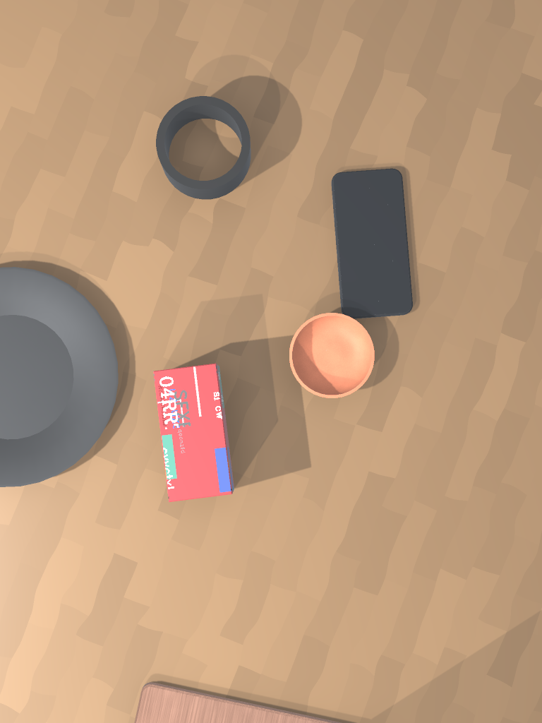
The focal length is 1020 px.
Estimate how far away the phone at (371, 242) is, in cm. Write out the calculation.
Physical span ≈ 15.0 cm
Endpoints: (366, 170), (377, 316)
Span in the image = √((377 - 366)² + (316 - 170)²) = 146 px
Distance = focal length × physical span / span in the image = 1020 × 15.0 / 146 = 104.8 cm
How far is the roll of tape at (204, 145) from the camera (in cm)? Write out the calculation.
Physical span ≈ 10.0 cm
Endpoints: (186, 100), (224, 195)
Span in the image = √((224 - 186)² + (195 - 100)²) = 102 px
Distance = focal length × physical span / span in the image = 1020 × 10.0 / 102 = 100.0 cm
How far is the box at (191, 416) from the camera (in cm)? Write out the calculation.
Physical span ≈ 12.3 cm
Endpoints: (185, 367), (201, 497)
Span in the image = √((201 - 185)² + (497 - 367)²) = 131 px
Distance = focal length × physical span / span in the image = 1020 × 12.3 / 131 = 95.8 cm
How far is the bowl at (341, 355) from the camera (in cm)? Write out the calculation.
Physical span ≈ 8.5 cm
Endpoints: (289, 355), (374, 355)
Span in the image = 374 - 289 = 85 px
Distance = focal length × physical span / span in the image = 1020 × 8.5 / 85 = 102.0 cm
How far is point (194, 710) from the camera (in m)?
1.011
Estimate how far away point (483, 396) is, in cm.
104.1
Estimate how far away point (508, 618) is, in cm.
102.9
